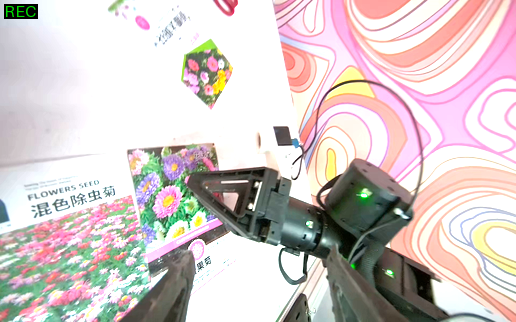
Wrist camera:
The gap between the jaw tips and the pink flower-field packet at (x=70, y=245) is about seven inches.
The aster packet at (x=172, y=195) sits seven inches from the gripper's fingertips.
